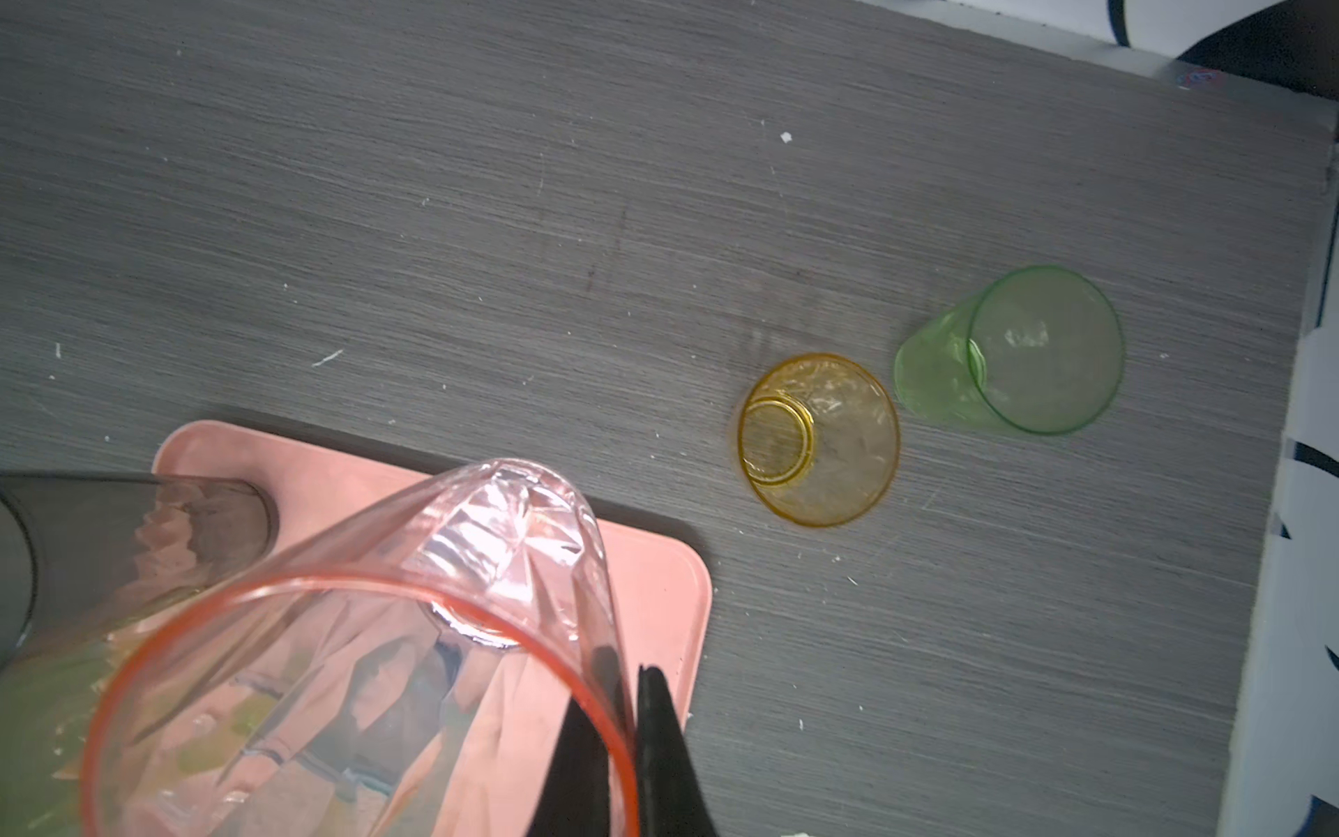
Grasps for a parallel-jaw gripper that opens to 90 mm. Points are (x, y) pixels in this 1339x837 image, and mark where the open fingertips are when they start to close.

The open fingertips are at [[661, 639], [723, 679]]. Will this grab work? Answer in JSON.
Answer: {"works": true}

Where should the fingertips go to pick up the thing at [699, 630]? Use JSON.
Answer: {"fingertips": [[678, 611], [727, 598]]}

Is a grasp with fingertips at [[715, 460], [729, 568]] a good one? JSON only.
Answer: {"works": false, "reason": "misses"}

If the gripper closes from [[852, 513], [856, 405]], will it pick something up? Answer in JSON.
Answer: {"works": false, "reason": "finger_hits_object"}

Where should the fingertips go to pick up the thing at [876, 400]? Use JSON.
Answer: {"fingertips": [[818, 432], [908, 470]]}

